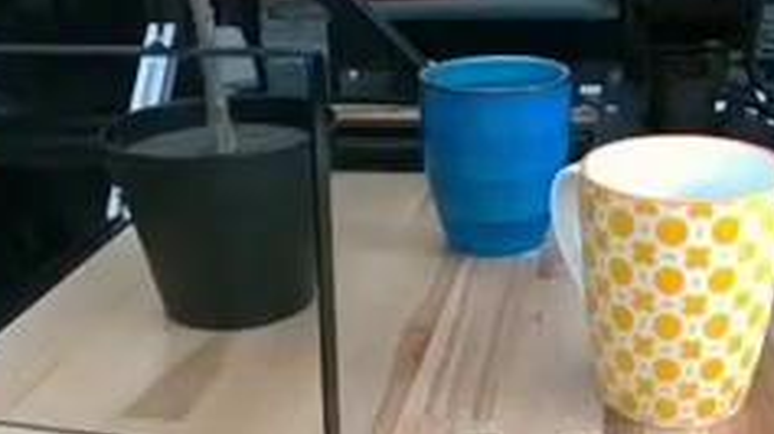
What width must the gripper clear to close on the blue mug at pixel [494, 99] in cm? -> 7.9 centimetres wide.
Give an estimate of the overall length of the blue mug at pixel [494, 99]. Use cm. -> About 12.0 centimetres.
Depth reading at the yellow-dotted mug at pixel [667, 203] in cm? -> Roughly 39.7 centimetres from the viewpoint.
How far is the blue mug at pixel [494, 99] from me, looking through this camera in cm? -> Roughly 56.9 centimetres.
